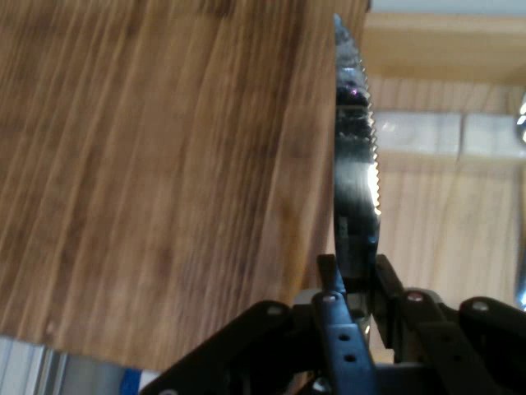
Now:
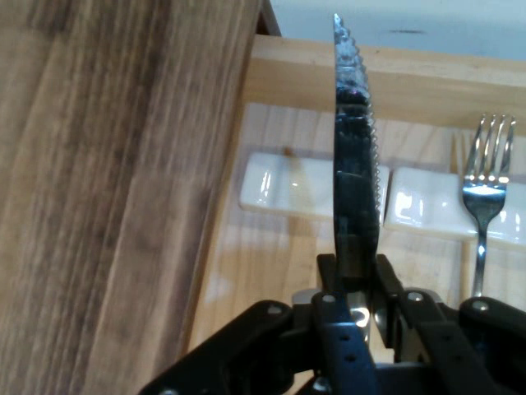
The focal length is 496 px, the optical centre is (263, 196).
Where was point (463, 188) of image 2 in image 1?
[520, 123]
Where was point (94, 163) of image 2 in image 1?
[257, 101]
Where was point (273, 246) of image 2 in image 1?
hidden
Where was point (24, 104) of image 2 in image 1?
[200, 66]
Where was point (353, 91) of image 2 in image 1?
moved
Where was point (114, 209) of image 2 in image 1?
[274, 131]
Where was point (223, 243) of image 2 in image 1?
hidden
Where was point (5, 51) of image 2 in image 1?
[183, 31]
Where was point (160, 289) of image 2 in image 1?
[313, 182]
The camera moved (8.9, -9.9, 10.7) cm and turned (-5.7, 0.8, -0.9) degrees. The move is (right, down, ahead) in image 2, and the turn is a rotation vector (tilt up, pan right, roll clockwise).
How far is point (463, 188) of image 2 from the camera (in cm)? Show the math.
In image 1: (520, 123)
Lens distortion: small
With the camera's turn undone = (520, 123) rotated by (5.7, -0.8, 0.9) degrees = (518, 76)
Disparity in y = 76 − 188 = -112 px
Pixels from centre = 76 − 196 = -120 px
Depth = (focal length × move down − pixels from centre × move ahead) / disparity = (496 × (-9.9) − (-120) × 10.7) / (-112) = (-4910.4 − (-1284)) / (-112) = -3626.4 / (-112) = 32.4 cm
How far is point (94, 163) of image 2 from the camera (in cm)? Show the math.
In image 1: (257, 101)
Lens distortion: small
With the camera's turn undone = (257, 101) rotated by (5.7, -0.8, 0.9) degrees = (252, 49)
Disparity in x = 252 − 94 = 158 px
Pixels from centre = 252 − 263 = -11 px
Depth = (focal length × move right − pixels from centre × move ahead) / disparity = (496 × 8.9 − (-11) × 10.7) / 158 = (4414.4 − (-117.7)) / 158 = 4532.1 / 158 = 28.7 cm
